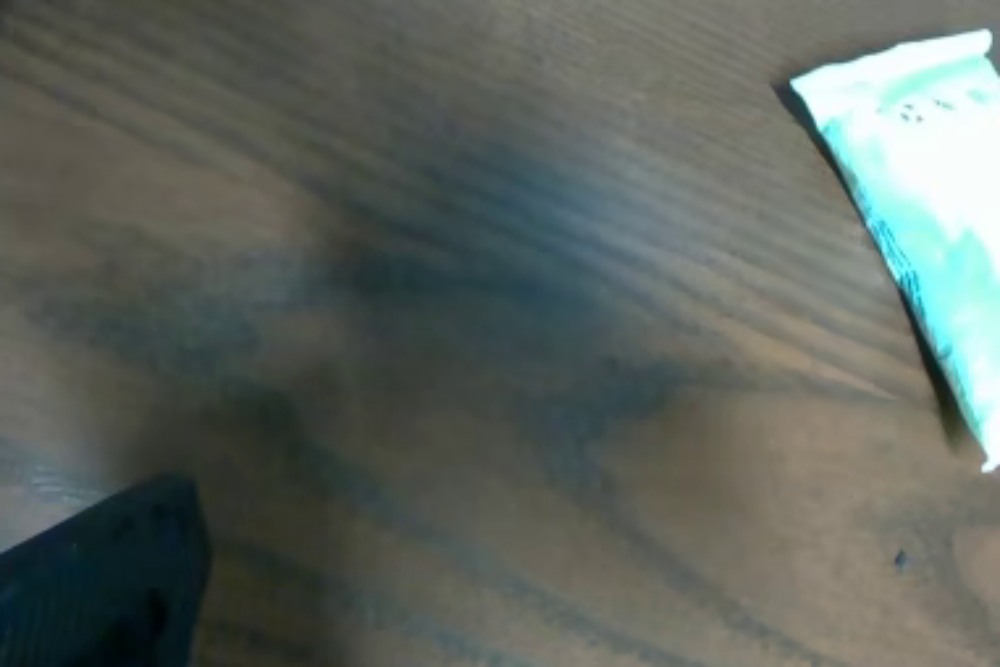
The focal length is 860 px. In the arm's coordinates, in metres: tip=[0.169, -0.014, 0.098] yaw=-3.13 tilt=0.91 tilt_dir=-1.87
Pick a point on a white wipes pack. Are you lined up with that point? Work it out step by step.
White wipes pack: at (972, 208)
Going straight down, the gripper lands at: (426, 549)
Offset right in the picture ≈ 0.143 m
Offset up in the picture ≈ 0.093 m
Picture right, in the arm's axes = (cos(yaw), sin(yaw)) = (cos(-3.13), sin(-3.13)) = (-1.000, -0.012)
Picture up, in the arm's axes = (-sin(yaw), cos(yaw)) = (0.012, -1.000)
Move = offset right · picture right + offset up · picture up = 0.143 · (-1.000, -0.012) + 0.093 · (0.012, -1.000) = (-0.142, -0.095) m
New position = tip + move = (0.169, -0.014) + (-0.142, -0.095) = (0.027, -0.109) m
Length of the move = √((-0.142)² + (-0.095)²) = 0.171 m
Lined up (within 0.02 m)? 0.171 ≥ 0.02, so no
